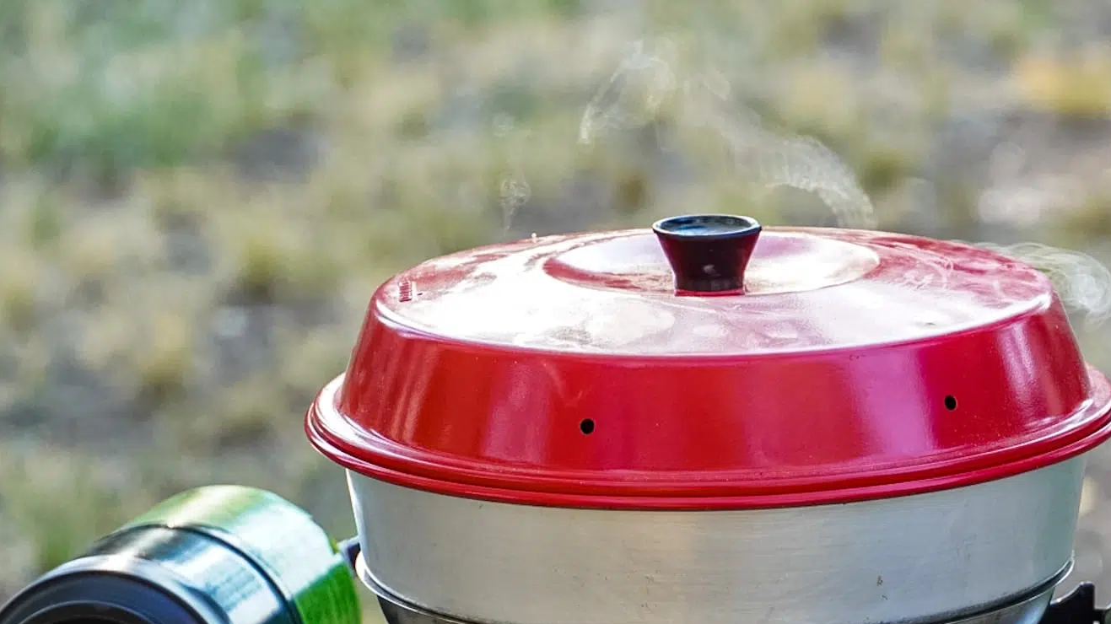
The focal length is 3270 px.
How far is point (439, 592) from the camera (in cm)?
100.5
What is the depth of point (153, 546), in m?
1.19
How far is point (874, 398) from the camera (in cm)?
96.7
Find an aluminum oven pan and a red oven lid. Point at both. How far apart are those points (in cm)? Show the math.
Aluminum oven pan: at (722, 562), depth: about 96.7 cm
Red oven lid: at (710, 370), depth: about 95.7 cm
Gap across the image: about 5.6 cm
Depth gap = 96.7 - 95.7 = 1.0 cm
Straight-line distance = sqrt(gap across the image^2 + depth gap^2) = sqrt(5.6^2 + 1.0^2) = 5.7 cm
